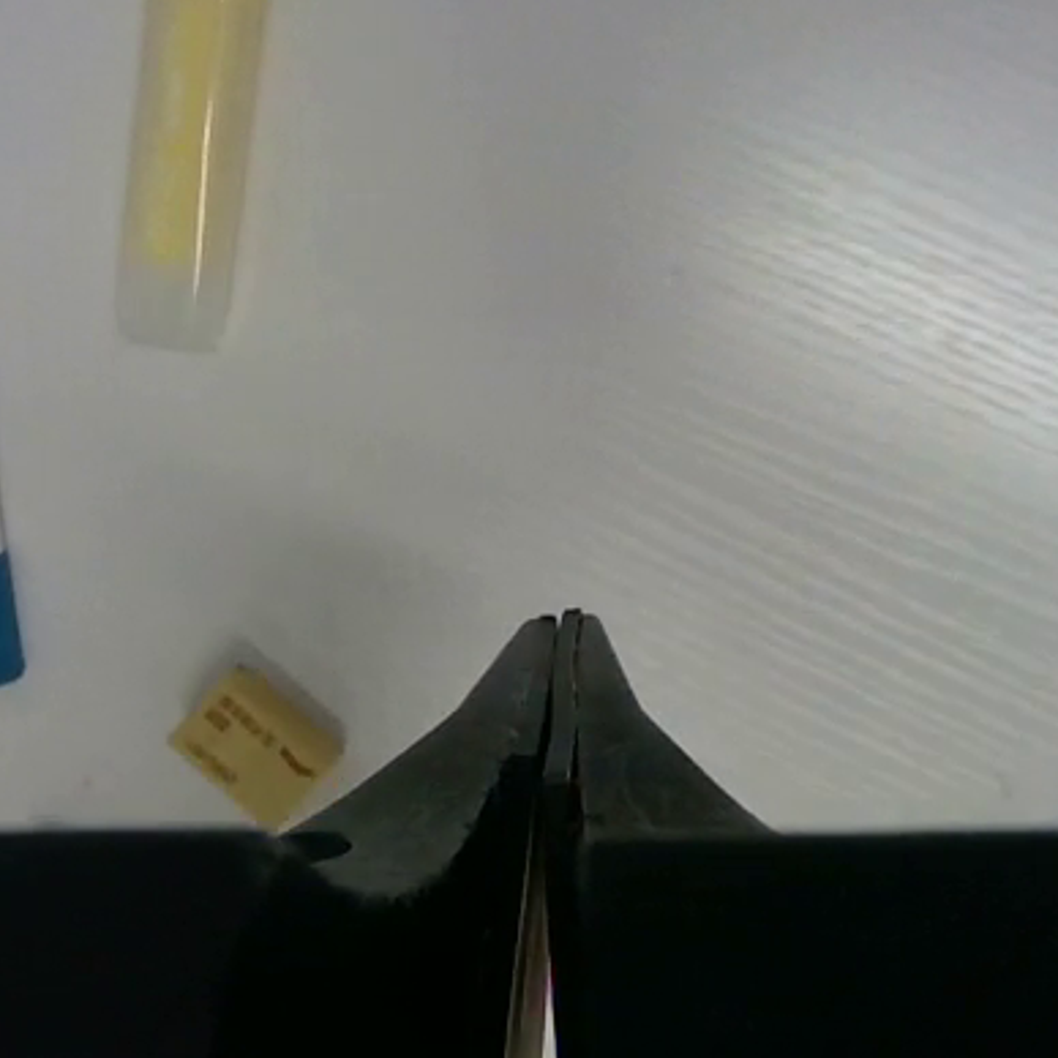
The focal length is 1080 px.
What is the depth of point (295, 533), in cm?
23.9
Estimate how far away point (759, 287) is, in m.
0.230
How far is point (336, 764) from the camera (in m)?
0.244
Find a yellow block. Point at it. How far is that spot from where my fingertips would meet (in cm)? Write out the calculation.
Where the fingertips would meet: pixel (562, 641), depth ≈ 14.9 cm
Yellow block: pixel (252, 740), depth ≈ 24.0 cm
Forward = object depth - fingertip depth = 24.0 - 14.9 = 9.1 cm
Right of the fingertips ≈ -7.2 cm
Down from the fingertips ≈ 3.4 cm
Straight-line distance = sqrt(forward^2 + right^2 + down^2) = sqrt(9.1^2 + (-7.2)^2 + 3.4^2) = 12.1 cm
